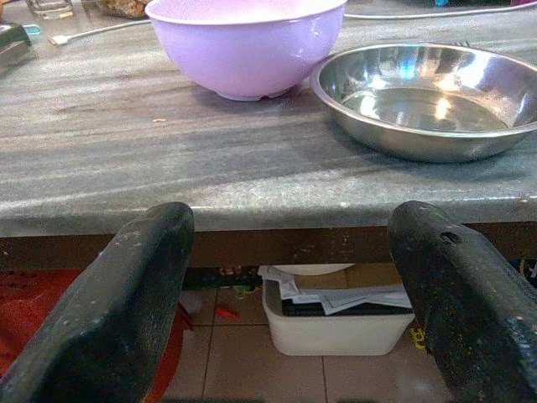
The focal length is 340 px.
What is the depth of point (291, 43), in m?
0.213
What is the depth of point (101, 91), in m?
0.292
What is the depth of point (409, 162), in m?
0.190
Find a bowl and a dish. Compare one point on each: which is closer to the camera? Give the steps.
Bowl: at (244, 42), depth ≈ 20.2 cm
Dish: at (432, 101), depth ≈ 23.7 cm
Compare the depths: 20.2 < 23.7
Closer: bowl
